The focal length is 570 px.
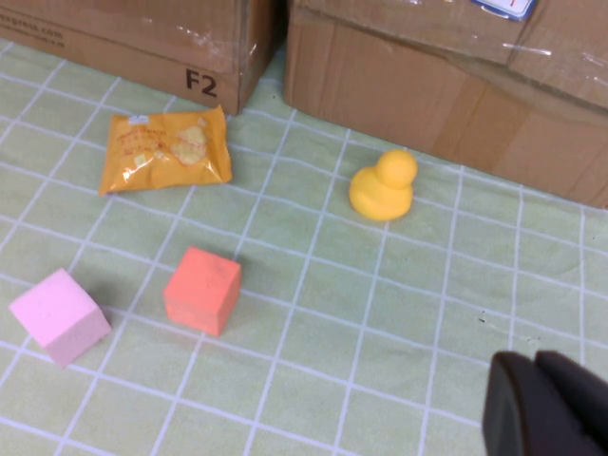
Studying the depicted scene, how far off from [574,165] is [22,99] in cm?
42.0

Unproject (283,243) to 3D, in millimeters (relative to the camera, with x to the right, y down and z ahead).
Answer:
(-13, 1, 404)

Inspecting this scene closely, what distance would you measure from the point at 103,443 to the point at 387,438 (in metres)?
0.160

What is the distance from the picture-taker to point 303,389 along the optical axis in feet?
1.143

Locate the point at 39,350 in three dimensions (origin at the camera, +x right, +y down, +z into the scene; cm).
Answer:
(-15.4, 6.3, 34.1)

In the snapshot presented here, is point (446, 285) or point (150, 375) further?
point (446, 285)

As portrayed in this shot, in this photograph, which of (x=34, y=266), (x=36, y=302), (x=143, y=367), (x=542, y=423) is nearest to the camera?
(x=542, y=423)

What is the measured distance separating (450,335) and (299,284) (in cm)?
10.5

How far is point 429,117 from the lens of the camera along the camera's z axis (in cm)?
43.7

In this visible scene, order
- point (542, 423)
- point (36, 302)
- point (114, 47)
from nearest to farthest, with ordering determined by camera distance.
point (542, 423) → point (36, 302) → point (114, 47)

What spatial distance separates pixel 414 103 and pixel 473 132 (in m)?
0.050

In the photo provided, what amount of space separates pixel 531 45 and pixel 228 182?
22.1cm

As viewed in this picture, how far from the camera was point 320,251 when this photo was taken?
404mm

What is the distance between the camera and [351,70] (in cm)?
42.6

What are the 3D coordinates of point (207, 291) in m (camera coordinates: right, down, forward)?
(-0.055, 0.029, 0.337)

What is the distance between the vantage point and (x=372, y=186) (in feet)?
1.356

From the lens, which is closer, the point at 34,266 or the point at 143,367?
the point at 143,367

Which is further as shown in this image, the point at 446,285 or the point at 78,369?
the point at 446,285

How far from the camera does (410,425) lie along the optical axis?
344 mm

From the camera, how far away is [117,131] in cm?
41.1

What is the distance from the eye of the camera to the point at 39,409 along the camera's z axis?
323 millimetres

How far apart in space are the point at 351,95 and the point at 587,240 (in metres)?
0.211

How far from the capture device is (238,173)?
17.09 inches
